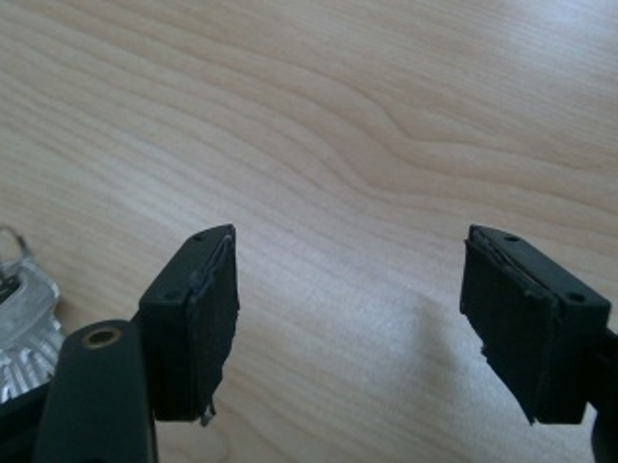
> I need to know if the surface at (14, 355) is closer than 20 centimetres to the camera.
Yes
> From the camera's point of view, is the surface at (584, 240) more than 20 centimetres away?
No
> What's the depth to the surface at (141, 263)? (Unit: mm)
Around 137 millimetres
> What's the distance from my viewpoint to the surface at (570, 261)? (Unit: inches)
Around 5.1 inches
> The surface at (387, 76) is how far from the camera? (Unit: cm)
Around 16.6 centimetres
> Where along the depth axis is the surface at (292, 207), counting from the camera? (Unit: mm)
Around 143 millimetres
